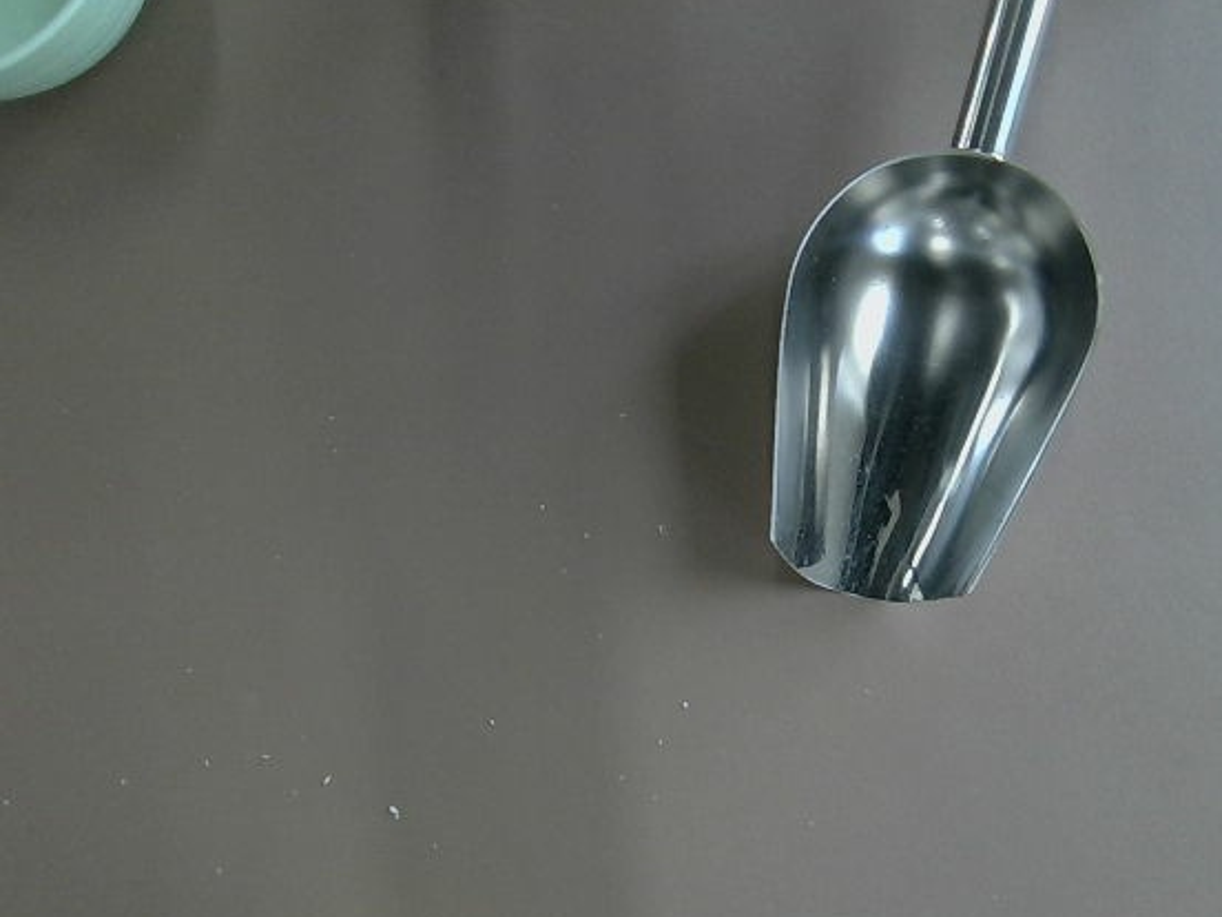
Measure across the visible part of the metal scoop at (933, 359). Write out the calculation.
Physical span ≈ 17.5 cm
Edge pixels: (899, 599), (977, 57)
Apparent span = √((977 − 899)² + (599 − 57)²) = 548 px
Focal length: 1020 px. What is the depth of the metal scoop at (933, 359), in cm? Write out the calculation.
Depth = focal length × physical span / apparent span = 1020 × 17.5 / 548 = 32.6 cm
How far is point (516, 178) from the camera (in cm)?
36.5
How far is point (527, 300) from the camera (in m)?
0.366
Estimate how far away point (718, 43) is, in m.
0.361
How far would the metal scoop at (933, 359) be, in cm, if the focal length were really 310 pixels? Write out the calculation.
Depth = focal length × physical span / apparent span = 310 × 17.5 / 548 = 9.9 cm
